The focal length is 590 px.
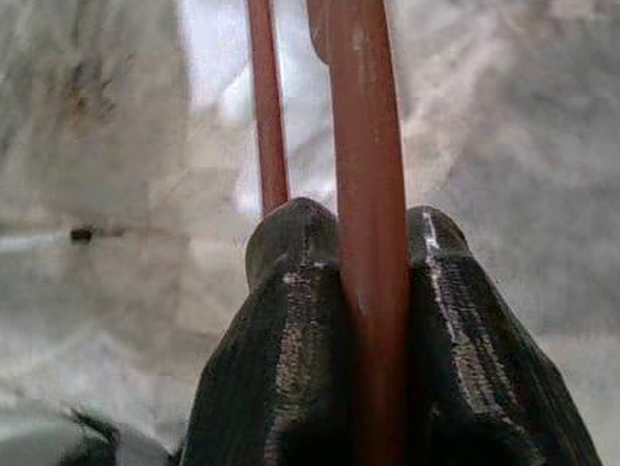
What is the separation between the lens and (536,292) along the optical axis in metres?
0.75

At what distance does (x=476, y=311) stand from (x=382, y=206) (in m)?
0.02

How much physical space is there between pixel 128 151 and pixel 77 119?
0.16 metres

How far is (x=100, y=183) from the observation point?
1.03 meters

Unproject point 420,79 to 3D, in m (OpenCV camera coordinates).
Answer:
(0.170, -0.237, 0.896)

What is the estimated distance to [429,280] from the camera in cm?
6.7

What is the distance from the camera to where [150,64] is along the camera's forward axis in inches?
43.33

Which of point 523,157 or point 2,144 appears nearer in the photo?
point 523,157

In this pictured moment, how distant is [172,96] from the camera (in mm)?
1052

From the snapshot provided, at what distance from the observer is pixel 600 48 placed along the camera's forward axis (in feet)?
2.71

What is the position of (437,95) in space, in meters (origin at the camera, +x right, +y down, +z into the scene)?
(0.193, -0.208, 0.879)

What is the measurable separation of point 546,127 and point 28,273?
2.849ft

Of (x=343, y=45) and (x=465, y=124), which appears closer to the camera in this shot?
(x=343, y=45)

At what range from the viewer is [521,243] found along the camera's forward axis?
775 millimetres

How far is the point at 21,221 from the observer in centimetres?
106.8

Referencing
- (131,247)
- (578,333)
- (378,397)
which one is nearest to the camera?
(378,397)

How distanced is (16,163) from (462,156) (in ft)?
2.74

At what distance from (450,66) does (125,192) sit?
57.6cm

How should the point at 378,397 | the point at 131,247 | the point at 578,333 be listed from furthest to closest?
the point at 131,247, the point at 578,333, the point at 378,397

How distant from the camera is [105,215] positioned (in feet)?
3.30

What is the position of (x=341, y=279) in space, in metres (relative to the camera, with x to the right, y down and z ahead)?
(0.004, 0.005, 0.069)

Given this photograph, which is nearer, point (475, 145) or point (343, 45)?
point (343, 45)

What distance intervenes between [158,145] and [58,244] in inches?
9.52
